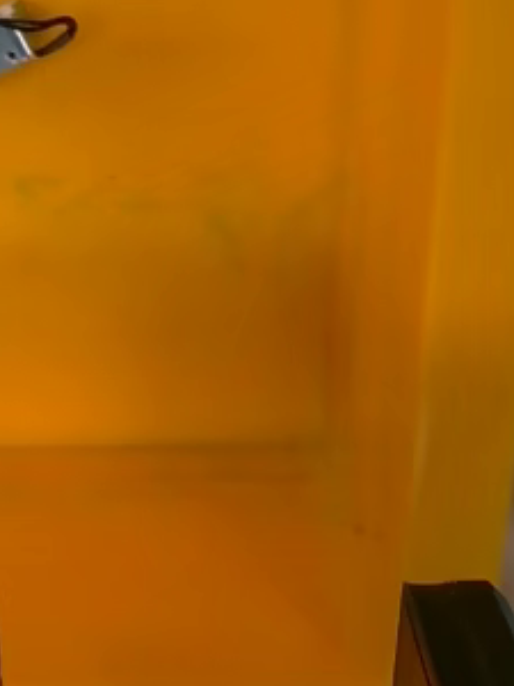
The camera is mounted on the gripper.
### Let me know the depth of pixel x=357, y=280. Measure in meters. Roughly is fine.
0.20 m.

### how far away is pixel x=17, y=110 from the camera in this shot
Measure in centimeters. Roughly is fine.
18 cm.

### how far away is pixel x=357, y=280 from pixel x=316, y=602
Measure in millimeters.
65 mm.

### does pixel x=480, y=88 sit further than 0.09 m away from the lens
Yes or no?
Yes.

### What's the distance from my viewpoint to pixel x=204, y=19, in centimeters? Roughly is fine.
17 cm.

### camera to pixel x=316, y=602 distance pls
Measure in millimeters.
190 mm.

